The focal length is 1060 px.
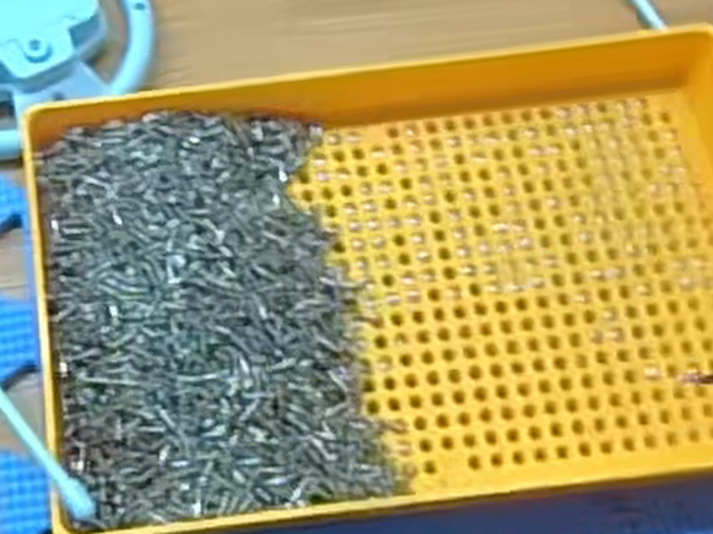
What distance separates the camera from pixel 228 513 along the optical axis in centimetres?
31.7

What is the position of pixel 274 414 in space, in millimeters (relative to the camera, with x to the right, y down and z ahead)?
(-26, 45, 327)

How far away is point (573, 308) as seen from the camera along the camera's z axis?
0.379 m

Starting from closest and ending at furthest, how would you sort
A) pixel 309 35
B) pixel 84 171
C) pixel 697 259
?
pixel 84 171, pixel 697 259, pixel 309 35

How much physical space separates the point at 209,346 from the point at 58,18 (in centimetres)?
14.2

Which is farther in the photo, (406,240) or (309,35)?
(309,35)

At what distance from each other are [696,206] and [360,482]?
0.158 meters

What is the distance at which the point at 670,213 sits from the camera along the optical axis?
0.398 m

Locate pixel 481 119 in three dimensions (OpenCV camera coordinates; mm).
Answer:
(44, -55, 402)

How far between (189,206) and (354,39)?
0.162 meters

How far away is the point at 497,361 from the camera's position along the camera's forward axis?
369 millimetres

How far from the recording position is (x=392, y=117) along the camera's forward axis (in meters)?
0.396

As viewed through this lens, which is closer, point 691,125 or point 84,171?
point 84,171

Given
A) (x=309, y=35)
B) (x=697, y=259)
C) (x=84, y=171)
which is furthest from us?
(x=309, y=35)

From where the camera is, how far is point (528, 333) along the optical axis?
374mm

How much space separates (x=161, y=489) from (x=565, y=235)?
0.166 metres

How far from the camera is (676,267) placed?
39.0 centimetres

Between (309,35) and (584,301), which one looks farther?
(309,35)

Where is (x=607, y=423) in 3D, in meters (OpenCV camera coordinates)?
(0.077, 0.049, 0.368)

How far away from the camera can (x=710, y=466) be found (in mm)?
372

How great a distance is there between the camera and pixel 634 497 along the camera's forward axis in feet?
1.208

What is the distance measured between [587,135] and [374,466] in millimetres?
148
